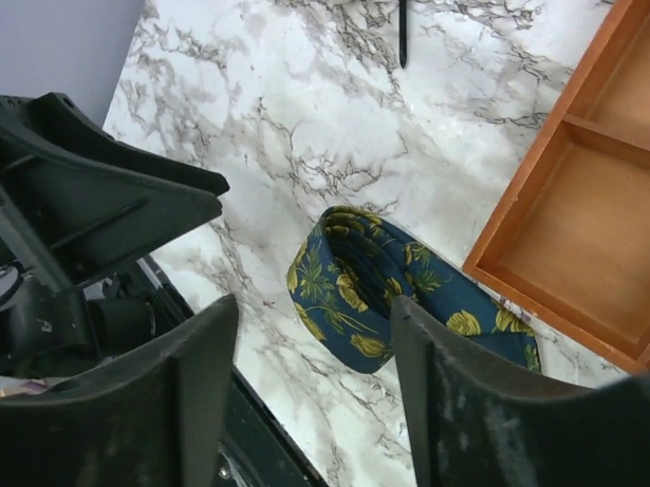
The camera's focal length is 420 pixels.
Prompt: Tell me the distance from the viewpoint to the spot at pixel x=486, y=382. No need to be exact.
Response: Roughly 3 inches.

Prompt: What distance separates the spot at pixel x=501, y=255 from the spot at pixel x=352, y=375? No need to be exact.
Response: Roughly 6 inches.

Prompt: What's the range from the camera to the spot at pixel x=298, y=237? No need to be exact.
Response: Roughly 14 inches.

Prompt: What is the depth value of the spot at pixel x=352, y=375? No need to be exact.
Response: Roughly 12 inches.

